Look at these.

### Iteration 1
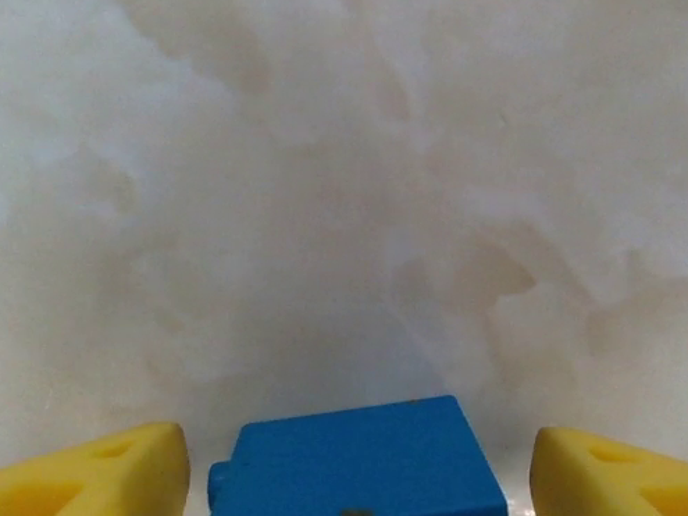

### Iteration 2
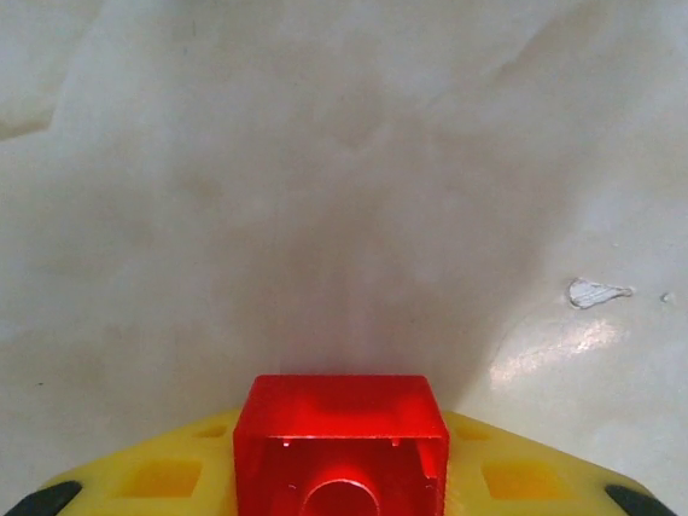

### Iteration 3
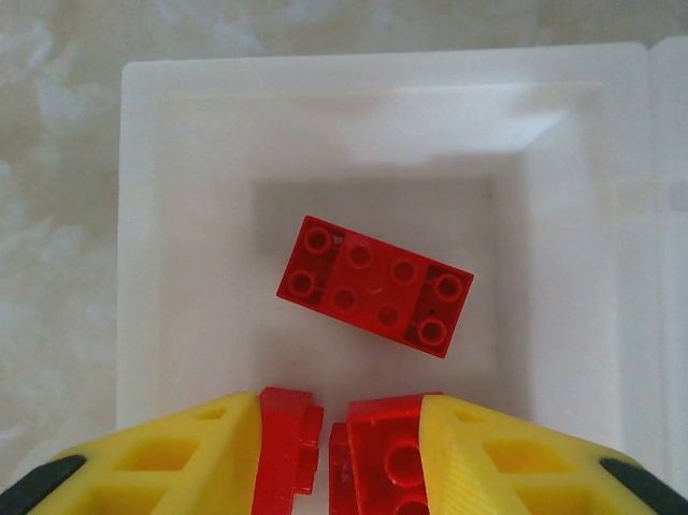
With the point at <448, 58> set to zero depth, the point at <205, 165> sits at 2.9 centimeters.
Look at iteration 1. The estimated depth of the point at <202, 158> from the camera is 9.0 centimeters.
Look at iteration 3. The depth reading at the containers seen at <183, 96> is 9.9 centimeters.
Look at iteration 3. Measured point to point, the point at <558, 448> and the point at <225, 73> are 10.1 centimeters apart.
